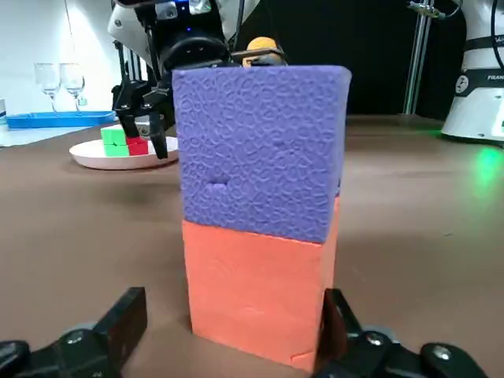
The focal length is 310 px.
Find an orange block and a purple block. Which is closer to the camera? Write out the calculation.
Orange block: at (257, 285), depth ≈ 12.7 cm
Purple block: at (261, 129), depth ≈ 10.5 cm
Comparison: 10.5 < 12.7
Answer: purple block
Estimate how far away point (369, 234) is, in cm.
25.5
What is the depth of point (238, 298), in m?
0.132
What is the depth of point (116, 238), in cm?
24.8
